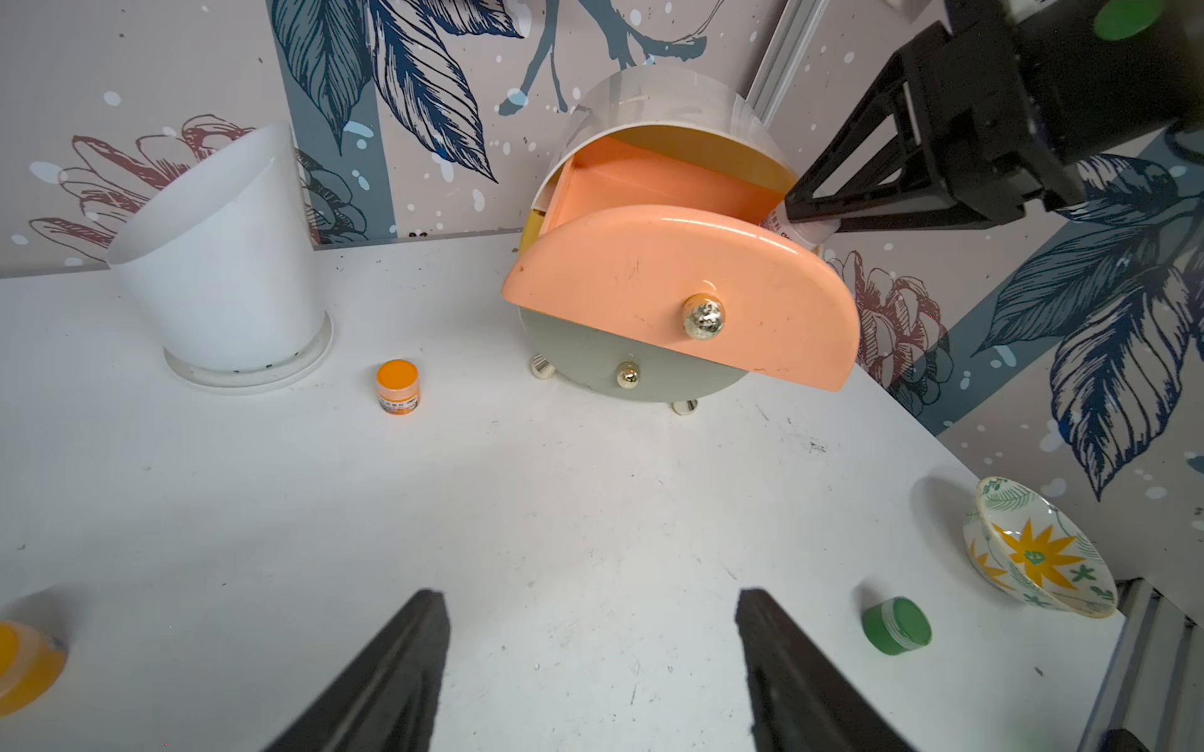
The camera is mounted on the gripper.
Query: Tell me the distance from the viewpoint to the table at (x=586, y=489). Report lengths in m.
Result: 0.372 metres from the camera.
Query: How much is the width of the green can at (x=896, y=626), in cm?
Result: Probably around 4.7 centimetres.
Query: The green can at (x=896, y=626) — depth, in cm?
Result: Depth: 32.7 centimetres.
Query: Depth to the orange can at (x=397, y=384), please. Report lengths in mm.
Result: The depth is 352 millimetres.
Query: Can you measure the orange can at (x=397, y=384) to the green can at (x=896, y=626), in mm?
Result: Somewhere around 435 millimetres.
